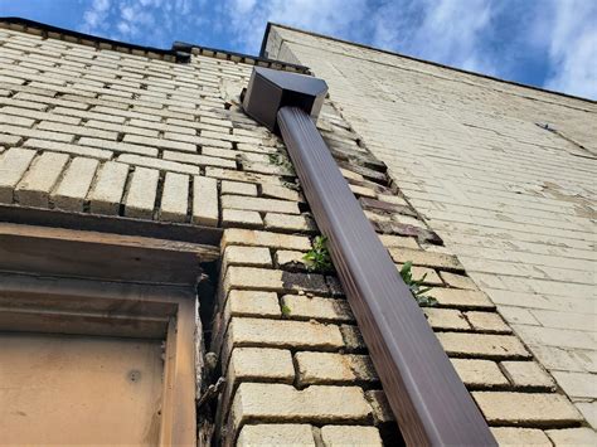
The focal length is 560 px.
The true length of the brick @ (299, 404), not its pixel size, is 19.3cm.
